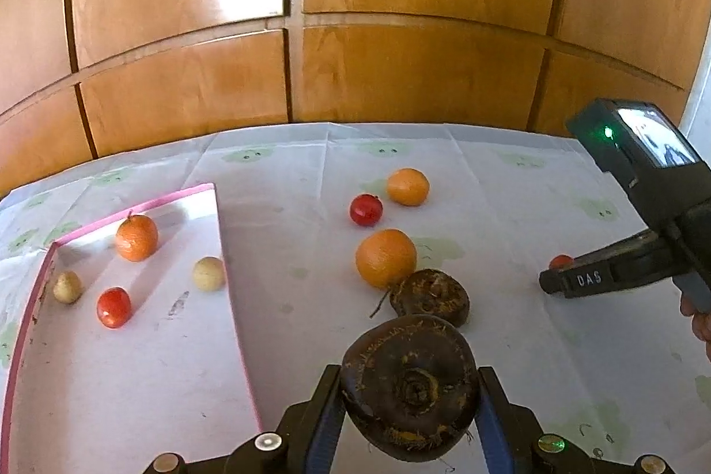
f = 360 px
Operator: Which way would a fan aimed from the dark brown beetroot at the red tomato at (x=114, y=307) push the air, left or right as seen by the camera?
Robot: left
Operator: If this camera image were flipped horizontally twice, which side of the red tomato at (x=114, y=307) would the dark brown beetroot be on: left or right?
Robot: right
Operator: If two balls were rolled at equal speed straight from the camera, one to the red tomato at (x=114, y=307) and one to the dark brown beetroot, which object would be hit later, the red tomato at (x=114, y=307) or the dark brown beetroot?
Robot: the red tomato
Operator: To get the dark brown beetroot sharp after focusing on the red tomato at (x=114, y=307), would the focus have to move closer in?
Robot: yes
